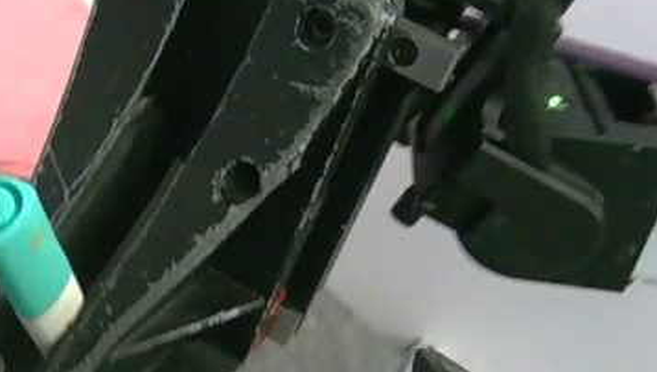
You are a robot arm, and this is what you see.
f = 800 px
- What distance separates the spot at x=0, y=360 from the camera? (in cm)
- The spot at x=0, y=360 sits about 13.3 cm away.
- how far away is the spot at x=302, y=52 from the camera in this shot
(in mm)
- Close to 158 mm.
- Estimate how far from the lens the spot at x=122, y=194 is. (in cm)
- The depth is 16.8 cm.
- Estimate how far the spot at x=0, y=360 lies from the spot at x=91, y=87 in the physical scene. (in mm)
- Straight line: 61 mm.
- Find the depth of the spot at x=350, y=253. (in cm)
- Approximately 72.9 cm.
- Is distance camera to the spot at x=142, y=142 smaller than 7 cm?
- nope
